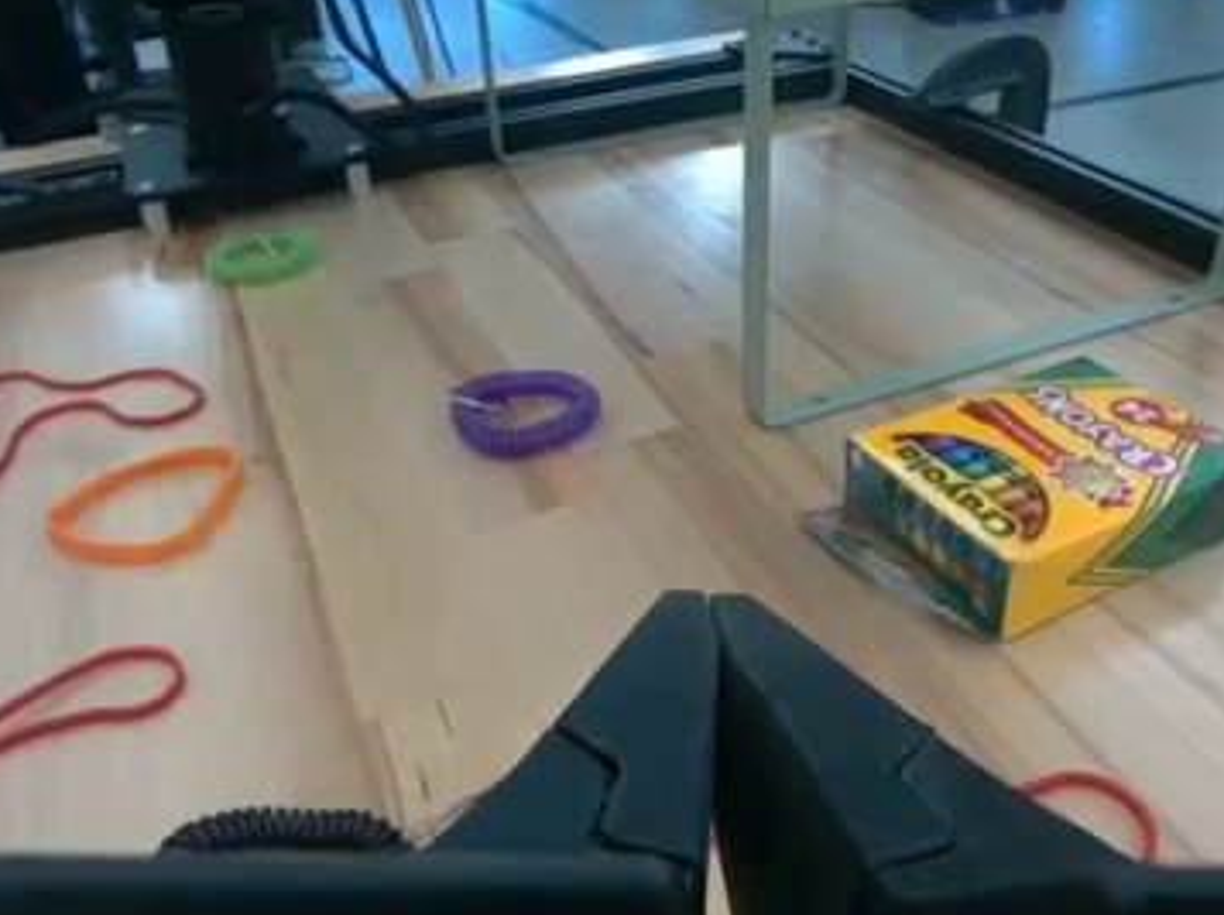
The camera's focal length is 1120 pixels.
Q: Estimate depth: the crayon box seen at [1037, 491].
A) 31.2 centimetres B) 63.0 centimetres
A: A
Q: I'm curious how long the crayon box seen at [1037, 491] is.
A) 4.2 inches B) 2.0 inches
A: A
